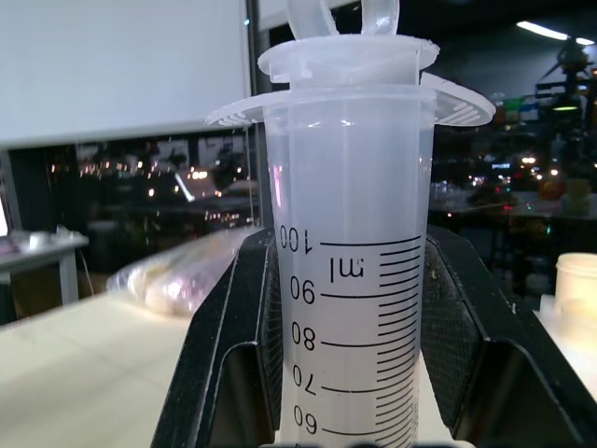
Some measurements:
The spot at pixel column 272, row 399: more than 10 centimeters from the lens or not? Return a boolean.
false
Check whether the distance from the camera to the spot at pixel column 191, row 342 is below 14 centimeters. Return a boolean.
true
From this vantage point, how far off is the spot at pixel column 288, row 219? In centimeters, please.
7.5
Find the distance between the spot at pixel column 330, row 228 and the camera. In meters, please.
0.069
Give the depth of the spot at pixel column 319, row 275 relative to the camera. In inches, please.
2.8
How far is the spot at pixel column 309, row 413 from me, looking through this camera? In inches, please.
3.2
